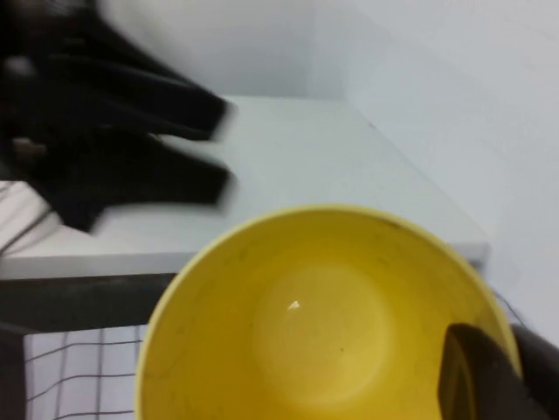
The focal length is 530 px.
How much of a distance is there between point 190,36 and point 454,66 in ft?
1.793

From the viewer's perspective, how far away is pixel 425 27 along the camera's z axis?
0.841 meters

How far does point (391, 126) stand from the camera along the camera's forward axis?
0.987 metres

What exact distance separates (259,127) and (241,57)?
23.4 centimetres

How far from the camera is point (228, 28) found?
3.588ft

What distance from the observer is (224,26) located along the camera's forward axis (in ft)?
3.577

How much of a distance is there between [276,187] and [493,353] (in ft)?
2.330

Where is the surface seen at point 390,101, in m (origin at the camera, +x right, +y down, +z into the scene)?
(0.218, -0.212, 0.979)

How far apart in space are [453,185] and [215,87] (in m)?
0.578

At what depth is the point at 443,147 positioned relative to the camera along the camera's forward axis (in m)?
0.845

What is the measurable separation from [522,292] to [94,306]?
0.540 meters

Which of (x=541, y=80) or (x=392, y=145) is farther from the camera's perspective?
(x=392, y=145)

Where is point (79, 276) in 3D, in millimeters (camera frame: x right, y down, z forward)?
(-222, 70, 612)

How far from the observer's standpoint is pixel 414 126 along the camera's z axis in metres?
0.916

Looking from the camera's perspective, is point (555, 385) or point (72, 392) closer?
point (555, 385)

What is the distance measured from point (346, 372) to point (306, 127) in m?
0.883

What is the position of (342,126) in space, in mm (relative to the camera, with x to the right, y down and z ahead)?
(138, -177, 1046)

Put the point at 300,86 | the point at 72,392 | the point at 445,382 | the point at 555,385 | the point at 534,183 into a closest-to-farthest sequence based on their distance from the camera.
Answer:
the point at 555,385 → the point at 445,382 → the point at 72,392 → the point at 534,183 → the point at 300,86

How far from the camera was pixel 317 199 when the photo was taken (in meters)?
0.793

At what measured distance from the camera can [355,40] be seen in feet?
3.506

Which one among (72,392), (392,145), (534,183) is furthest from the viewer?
(392,145)

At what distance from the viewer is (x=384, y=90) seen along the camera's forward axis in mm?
998

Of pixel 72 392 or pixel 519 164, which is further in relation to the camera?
pixel 519 164
